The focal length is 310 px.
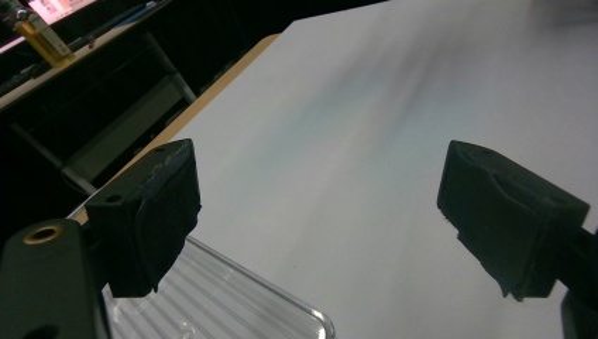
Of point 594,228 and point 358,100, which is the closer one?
point 594,228

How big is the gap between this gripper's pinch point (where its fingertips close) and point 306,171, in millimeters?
190

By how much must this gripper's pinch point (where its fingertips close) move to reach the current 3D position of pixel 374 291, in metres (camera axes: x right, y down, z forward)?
(0.038, 0.076, 0.083)

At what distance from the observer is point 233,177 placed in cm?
34.1

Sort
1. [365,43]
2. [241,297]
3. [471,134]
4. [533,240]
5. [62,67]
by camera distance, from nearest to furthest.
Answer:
[533,240] → [241,297] → [471,134] → [365,43] → [62,67]

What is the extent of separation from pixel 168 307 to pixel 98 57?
41.75 inches

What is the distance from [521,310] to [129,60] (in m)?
1.94

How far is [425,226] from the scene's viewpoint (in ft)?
0.70

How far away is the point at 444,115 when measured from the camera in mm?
284

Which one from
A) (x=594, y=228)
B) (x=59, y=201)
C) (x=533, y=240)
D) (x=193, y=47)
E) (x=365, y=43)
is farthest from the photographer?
(x=193, y=47)

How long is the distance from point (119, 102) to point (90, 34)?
41.2 centimetres

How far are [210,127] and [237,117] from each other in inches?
1.76

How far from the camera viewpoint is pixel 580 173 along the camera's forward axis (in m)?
0.20

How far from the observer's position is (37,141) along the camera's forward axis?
4.244 feet

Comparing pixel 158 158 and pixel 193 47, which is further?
pixel 193 47

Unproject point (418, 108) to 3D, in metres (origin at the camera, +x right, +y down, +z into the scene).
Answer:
(0.120, -0.061, 0.306)

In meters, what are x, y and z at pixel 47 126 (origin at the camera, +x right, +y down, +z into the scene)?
(-1.151, -0.197, 1.389)

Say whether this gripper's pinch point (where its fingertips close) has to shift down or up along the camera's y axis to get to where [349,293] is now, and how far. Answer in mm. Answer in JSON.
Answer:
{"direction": "down", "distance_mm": 79}

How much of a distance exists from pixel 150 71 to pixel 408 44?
1.72 metres

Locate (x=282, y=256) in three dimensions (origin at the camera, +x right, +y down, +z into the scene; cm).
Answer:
(-1.3, 6.8, 24.1)

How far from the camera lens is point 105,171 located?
5.485 ft

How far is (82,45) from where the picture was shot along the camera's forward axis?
4.021ft

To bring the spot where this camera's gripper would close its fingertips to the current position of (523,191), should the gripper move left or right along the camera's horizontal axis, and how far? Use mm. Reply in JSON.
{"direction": "right", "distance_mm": 41}

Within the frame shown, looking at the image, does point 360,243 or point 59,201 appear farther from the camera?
point 59,201

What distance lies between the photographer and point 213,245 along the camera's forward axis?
27.8 centimetres

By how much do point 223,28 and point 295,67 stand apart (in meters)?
2.21

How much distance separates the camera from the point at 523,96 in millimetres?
264
